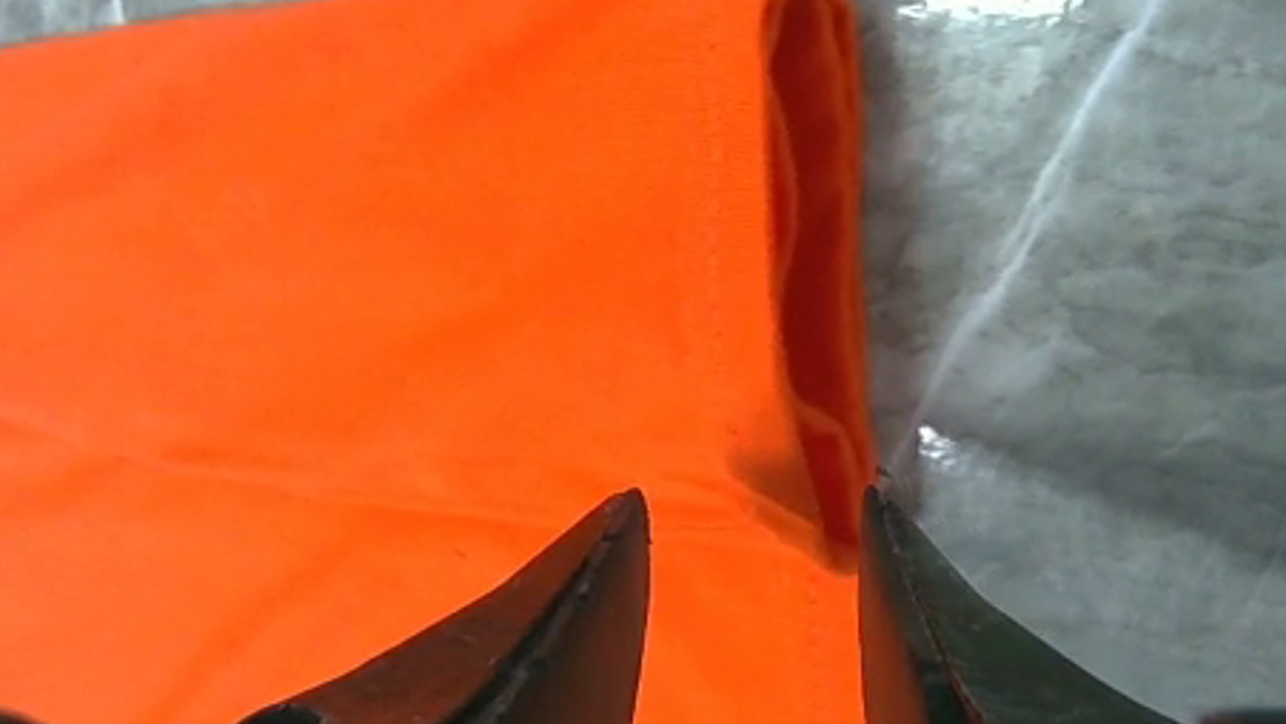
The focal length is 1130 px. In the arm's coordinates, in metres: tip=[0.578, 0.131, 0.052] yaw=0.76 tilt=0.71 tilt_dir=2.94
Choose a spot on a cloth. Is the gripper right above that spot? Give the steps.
Cloth: pixel (269, 320)
Where the gripper would land: (777, 496)
Offset right in the image ≈ -0.114 m
Offset up in the image ≈ 0.009 m
Image right, in the arm's axes = (cos(yaw), sin(yaw)) = (cos(0.76), sin(0.76)) = (0.725, 0.689)
Image up, in the arm's axes = (-sin(yaw), cos(yaw)) = (-0.689, 0.725)
Move = offset right × image right + offset up × image up = -0.114 × (0.725, 0.689) + 0.009 × (-0.689, 0.725) = (-0.089, -0.072) m
New position = tip + move = (0.578, 0.131) + (-0.089, -0.072) = (0.489, 0.059) m
Distance to move = √((-0.089)² + (-0.072)²) = 0.114 m
Lined up (within 0.02 m)? 0.114 ≥ 0.02, so no
